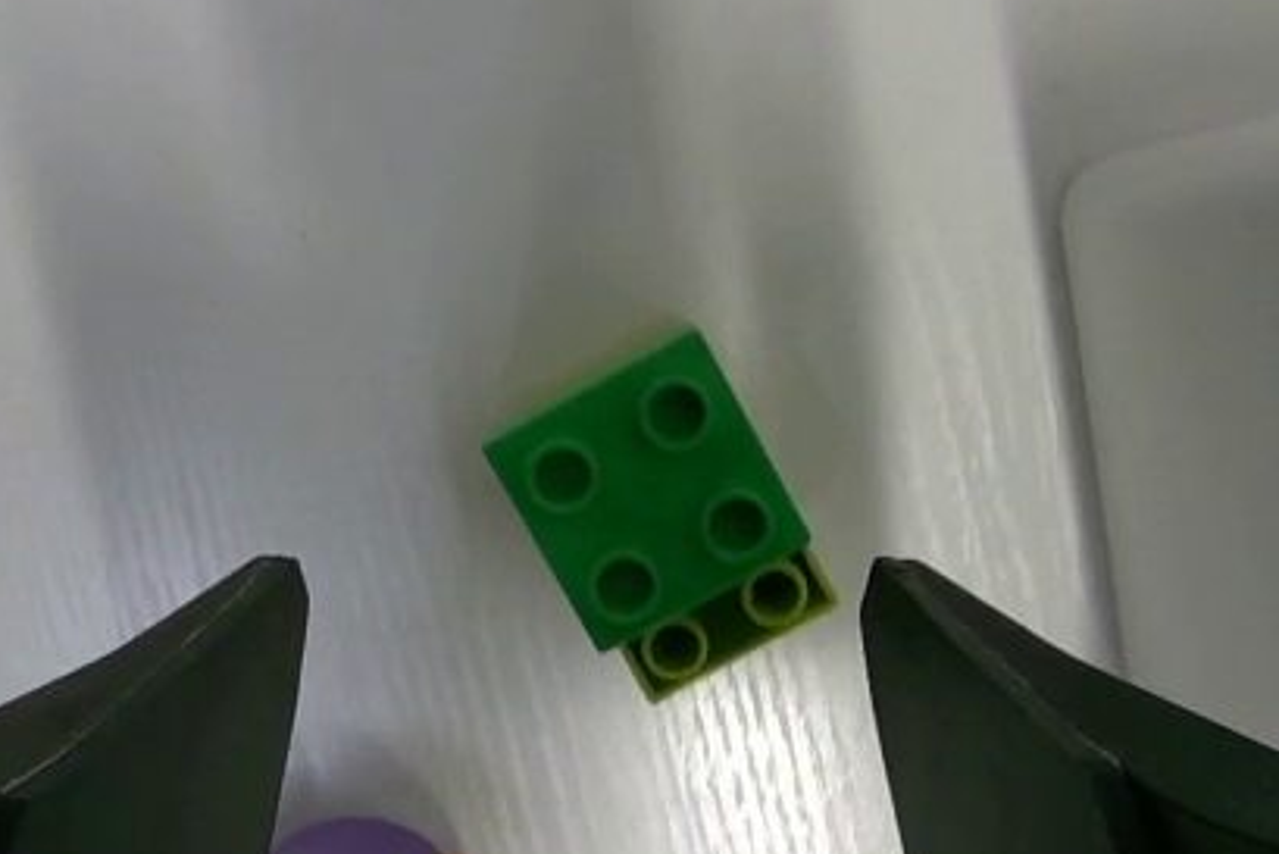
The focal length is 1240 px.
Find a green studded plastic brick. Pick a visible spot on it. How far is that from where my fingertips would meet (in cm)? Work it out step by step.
Where the fingertips would meet: at (581, 594), depth ≈ 14.9 cm
Green studded plastic brick: at (648, 492), depth ≈ 15.5 cm
Ahead = object depth − fingertip depth = 15.5 − 14.9 = 0.6 cm
Right of the fingertips ≈ 0.8 cm
Down from the fingertips ≈ -1.2 cm
Straight-line distance = √(ahead² + right² + down²) = √(0.6² + 0.8² + (-1.2)²) = 1.6 cm
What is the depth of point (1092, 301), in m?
0.18
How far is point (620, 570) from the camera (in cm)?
15.7
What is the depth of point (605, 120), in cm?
18.7
